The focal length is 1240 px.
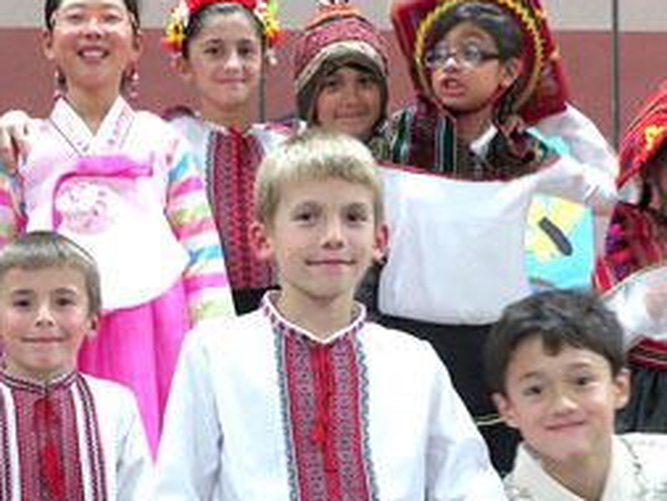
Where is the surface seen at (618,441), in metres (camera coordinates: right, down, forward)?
(0.44, 0.30, 1.92)

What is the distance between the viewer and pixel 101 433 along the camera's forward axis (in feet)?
6.64

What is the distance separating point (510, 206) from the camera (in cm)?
252

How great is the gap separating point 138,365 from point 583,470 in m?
0.88

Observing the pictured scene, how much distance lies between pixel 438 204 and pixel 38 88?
8.90 ft

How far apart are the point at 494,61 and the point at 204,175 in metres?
0.68

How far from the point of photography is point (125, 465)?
80.1 inches

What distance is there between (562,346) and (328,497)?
0.40 metres

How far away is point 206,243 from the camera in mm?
2380

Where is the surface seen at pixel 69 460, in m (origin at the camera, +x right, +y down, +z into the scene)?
(-0.43, 0.34, 1.99)

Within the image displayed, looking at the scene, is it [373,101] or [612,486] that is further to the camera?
[373,101]

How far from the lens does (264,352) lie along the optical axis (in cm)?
176

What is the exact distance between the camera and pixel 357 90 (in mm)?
2768

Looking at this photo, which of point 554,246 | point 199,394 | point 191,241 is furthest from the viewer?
point 554,246

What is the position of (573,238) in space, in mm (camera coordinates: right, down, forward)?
(906, -39, 4769)

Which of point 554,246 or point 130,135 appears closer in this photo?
point 130,135

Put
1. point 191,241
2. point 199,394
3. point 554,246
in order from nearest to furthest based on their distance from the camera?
1. point 199,394
2. point 191,241
3. point 554,246

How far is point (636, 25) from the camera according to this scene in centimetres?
498

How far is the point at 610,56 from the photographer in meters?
4.96

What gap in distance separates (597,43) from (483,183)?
2.63 meters

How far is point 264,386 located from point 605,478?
1.74 feet

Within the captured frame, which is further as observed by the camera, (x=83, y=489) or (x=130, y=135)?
(x=130, y=135)

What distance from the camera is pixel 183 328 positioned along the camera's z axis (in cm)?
237
